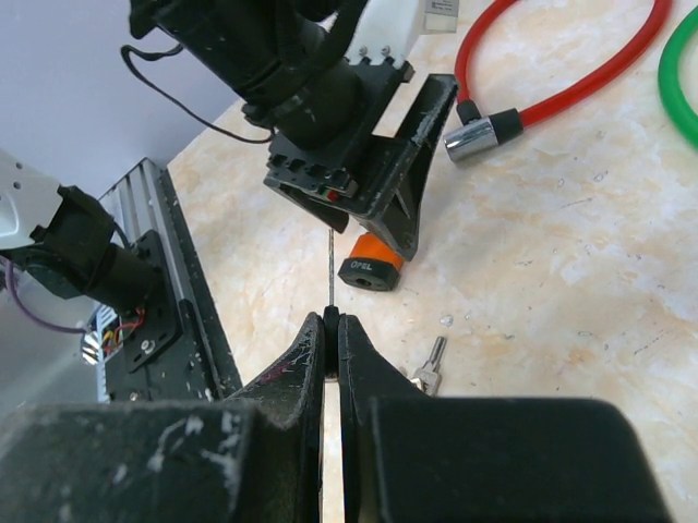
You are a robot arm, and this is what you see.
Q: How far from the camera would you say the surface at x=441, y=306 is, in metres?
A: 0.305 metres
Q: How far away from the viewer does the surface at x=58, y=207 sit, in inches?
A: 14.8 inches
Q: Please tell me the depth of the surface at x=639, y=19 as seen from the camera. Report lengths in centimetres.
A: 34.5 centimetres
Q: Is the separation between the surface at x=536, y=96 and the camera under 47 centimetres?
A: yes
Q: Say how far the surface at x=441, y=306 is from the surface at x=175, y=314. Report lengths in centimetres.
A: 28.2 centimetres
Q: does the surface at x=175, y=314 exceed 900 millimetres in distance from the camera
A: no
